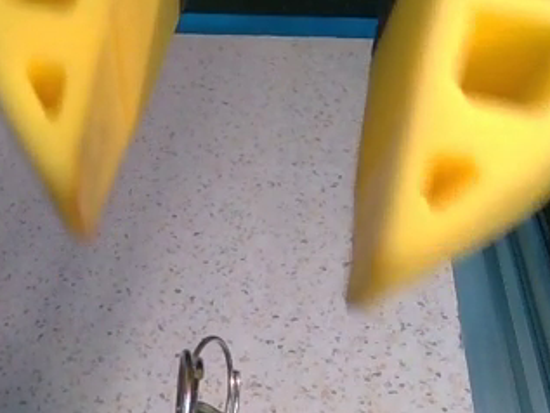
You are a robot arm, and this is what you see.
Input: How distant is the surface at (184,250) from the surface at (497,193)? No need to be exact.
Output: It comes to 34 centimetres.
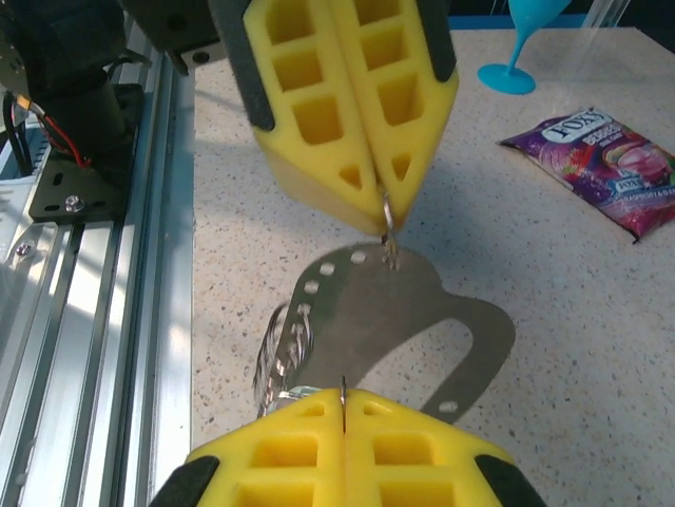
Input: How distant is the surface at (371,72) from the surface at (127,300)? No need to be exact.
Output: It comes to 26 centimetres.
